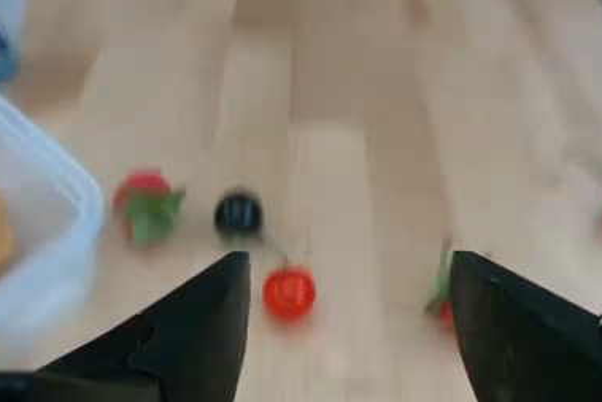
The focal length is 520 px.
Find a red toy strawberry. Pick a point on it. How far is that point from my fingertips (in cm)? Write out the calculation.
Where the fingertips would meet: at (340, 276), depth ≈ 11.0 cm
Red toy strawberry: at (148, 202), depth ≈ 25.1 cm
Ahead = object depth - fingertip depth = 25.1 - 11.0 = 14.1 cm
Right of the fingertips ≈ -8.0 cm
Down from the fingertips ≈ -1.1 cm
Straight-line distance = √(ahead² + right² + down²) = √(14.1² + (-8.0)² + (-1.1)²) = 16.2 cm
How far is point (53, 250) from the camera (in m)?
0.187
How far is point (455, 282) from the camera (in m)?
0.098
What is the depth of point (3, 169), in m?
0.292
